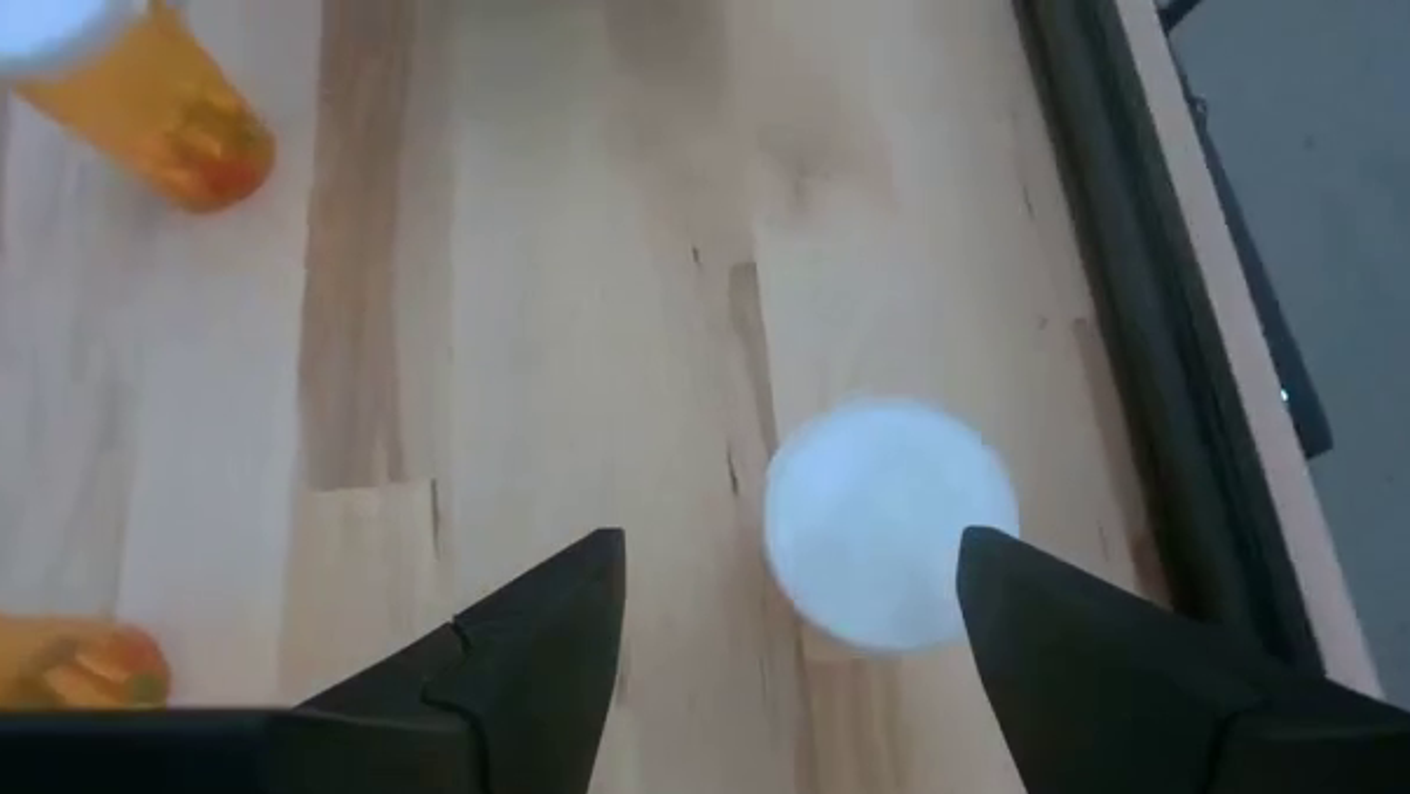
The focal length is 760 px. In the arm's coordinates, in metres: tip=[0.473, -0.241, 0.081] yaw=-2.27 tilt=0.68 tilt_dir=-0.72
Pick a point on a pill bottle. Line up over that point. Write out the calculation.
Pill bottle: pixel (888, 521)
Where the gripper would land: (782, 577)
Error right in the image ≈ 0.018 m
Error up in the image ≈ 0.010 m
Image right, in the arm's axes = (cos(yaw), sin(yaw)) = (cos(-2.27), sin(-2.27)) = (-0.644, -0.765)
Image up, in the arm's axes = (-sin(yaw), cos(yaw)) = (0.765, -0.644)
Move = error right × image right + error up × image up = 0.018 × (-0.644, -0.765) + 0.010 × (0.765, -0.644) = (-0.004, -0.020) m
New position = tip + move = (0.473, -0.241) + (-0.004, -0.020) = (0.469, -0.261) m
Length of the move = √((-0.004)² + (-0.020)²) = 0.02040 m
Lined up before moving (within 0.02 m)? 0.02040 ≥ 0.02, so no
